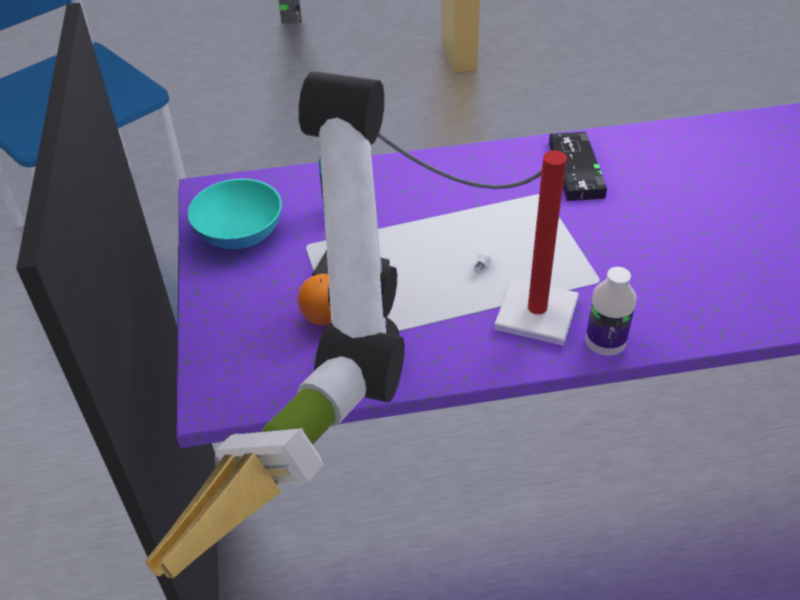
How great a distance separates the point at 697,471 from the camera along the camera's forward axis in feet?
6.92

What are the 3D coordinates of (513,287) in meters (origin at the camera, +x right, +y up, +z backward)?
(0.170, 0.019, -1.361)

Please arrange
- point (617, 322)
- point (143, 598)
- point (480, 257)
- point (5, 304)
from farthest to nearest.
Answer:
point (5, 304)
point (143, 598)
point (480, 257)
point (617, 322)

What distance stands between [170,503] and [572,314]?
740 millimetres

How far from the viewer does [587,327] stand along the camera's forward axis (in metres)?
1.29

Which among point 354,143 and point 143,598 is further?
point 143,598

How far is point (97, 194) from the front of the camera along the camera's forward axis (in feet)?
4.25

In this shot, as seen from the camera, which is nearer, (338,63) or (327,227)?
(327,227)

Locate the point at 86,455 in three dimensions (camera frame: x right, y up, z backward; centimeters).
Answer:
(-75.5, -37.4, -219.0)

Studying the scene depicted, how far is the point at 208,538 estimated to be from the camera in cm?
76.5

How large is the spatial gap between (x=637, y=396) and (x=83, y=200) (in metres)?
1.51

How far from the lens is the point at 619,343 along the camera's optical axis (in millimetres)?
1269

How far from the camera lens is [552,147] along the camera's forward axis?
160.5cm

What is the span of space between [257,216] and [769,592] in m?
1.31

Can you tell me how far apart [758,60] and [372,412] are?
2.70 metres

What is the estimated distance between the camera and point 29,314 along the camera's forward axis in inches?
99.54

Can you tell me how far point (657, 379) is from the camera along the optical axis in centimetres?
230.4
